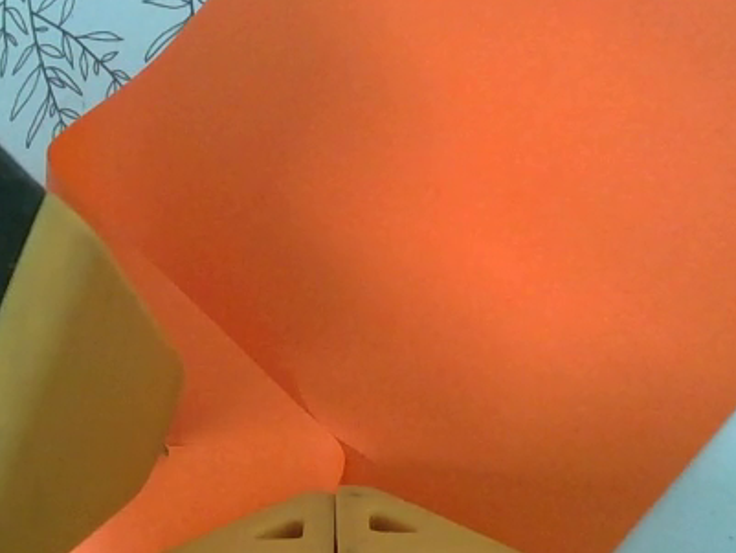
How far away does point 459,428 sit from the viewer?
9.6 centimetres

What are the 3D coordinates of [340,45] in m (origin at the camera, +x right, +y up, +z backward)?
(-0.004, 0.035, -0.110)

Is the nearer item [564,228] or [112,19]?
[564,228]

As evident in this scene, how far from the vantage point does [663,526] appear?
8.9cm

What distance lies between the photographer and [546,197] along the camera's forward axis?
0.099m

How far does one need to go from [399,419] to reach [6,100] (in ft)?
0.288

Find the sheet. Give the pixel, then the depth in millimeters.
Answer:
[533, 158], 100 millimeters

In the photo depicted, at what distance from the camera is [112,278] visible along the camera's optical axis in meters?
0.058

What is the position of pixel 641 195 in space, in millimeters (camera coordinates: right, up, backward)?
(36, 11, -96)

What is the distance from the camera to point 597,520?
0.296 feet

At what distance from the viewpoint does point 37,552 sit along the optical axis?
2.37 inches

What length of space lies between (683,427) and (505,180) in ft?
0.126

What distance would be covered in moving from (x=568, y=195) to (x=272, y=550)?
0.059 m

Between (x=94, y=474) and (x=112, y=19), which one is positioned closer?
(x=94, y=474)

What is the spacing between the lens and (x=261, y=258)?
10.7cm

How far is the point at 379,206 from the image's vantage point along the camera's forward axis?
0.104 meters

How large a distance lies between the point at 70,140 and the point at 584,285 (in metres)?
0.084

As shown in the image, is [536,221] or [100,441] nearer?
[100,441]
